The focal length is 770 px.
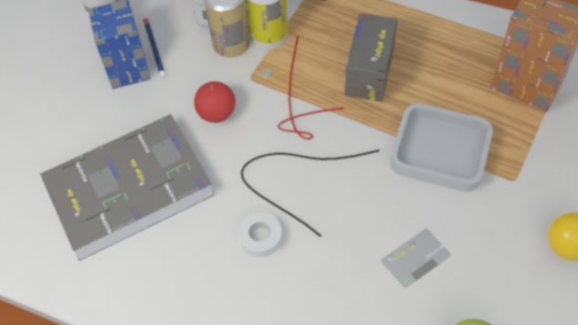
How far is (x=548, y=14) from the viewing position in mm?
1109

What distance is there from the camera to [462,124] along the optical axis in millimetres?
1210

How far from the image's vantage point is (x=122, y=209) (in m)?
1.12

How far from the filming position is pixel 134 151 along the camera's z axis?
46.26 inches

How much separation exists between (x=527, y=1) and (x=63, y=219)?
740mm

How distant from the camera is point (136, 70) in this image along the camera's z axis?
4.148 feet

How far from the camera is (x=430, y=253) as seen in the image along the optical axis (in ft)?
3.61

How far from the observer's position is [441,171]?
1.17m

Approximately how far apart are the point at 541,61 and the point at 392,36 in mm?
225

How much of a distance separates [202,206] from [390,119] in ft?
1.08

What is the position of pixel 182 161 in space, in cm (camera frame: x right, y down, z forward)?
(-16.1, -0.2, 116.2)

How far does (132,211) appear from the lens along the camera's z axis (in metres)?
1.12

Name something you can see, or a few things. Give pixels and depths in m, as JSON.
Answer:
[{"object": "tray", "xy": [442, 148], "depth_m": 1.191}, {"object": "ball", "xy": [573, 236], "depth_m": 1.039}]

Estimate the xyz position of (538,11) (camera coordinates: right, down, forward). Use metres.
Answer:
(0.355, -0.215, 1.113)
